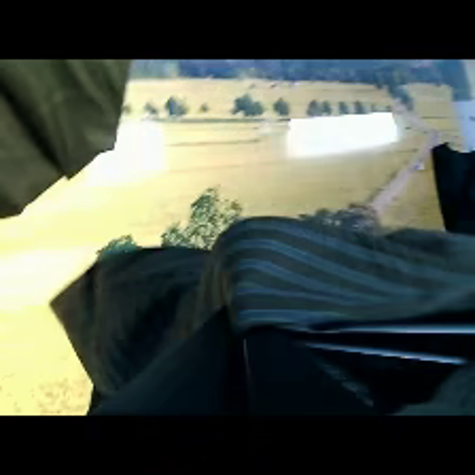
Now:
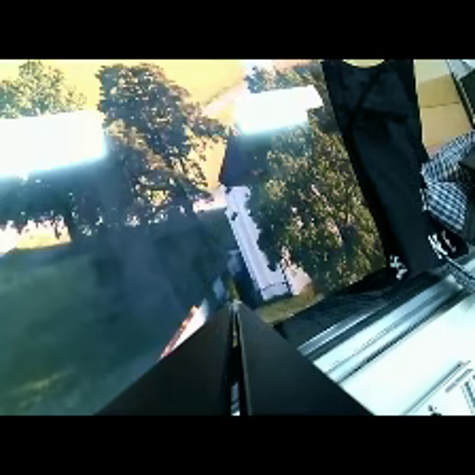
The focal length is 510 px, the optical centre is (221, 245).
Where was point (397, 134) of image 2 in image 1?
out of view
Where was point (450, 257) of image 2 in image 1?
out of view
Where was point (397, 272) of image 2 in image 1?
out of view
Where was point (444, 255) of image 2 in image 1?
out of view
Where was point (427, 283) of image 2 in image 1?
out of view
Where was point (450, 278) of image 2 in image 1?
out of view
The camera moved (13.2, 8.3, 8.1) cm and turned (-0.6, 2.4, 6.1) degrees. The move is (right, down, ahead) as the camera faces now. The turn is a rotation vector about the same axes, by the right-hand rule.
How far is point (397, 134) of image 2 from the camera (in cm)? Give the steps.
In image 1: out of view, so can't triangulate
Estimated depth ≈ 76.0 cm
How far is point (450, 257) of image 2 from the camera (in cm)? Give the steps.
In image 1: out of view, so can't triangulate
Estimated depth ≈ 76.4 cm
